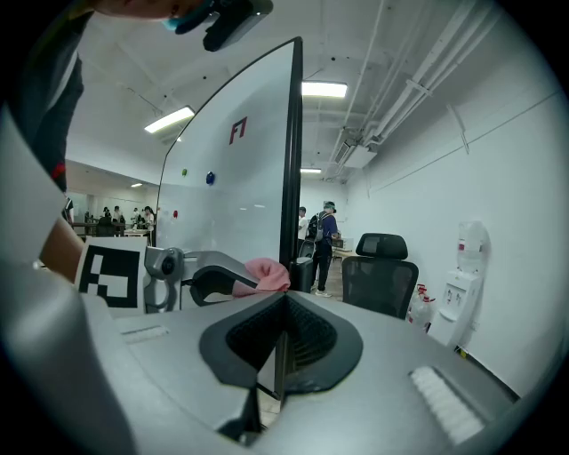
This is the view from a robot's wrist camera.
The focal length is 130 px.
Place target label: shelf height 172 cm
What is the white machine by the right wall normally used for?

Dispensing drinking water

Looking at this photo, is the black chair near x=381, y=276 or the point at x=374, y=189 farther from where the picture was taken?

the point at x=374, y=189

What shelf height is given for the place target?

172 cm

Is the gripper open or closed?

The gripper looks partly open, with a gap between its jaws.

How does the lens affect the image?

Fisheye distortion with dark corners

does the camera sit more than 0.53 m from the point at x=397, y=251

yep

